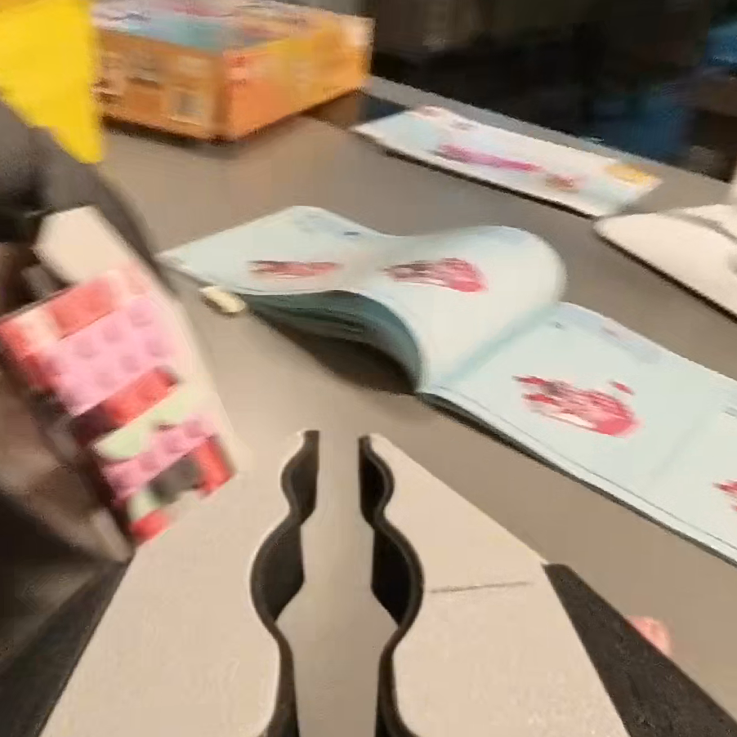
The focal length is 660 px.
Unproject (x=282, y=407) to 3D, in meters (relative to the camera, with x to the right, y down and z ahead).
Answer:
(-0.038, 0.019, 0.286)

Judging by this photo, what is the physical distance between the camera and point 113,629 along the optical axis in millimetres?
78

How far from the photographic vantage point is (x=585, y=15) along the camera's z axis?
13.450ft

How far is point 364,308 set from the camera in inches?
12.13

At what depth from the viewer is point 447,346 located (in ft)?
1.007

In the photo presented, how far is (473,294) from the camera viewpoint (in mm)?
327

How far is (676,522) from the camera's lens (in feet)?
0.809

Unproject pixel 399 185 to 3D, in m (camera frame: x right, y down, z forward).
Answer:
(0.022, -0.130, 0.534)

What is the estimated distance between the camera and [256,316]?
35.0 cm

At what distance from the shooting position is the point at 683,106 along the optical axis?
155.81 inches

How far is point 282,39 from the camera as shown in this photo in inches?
23.96

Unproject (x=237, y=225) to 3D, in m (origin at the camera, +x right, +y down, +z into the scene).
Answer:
(-0.085, -0.085, 0.442)
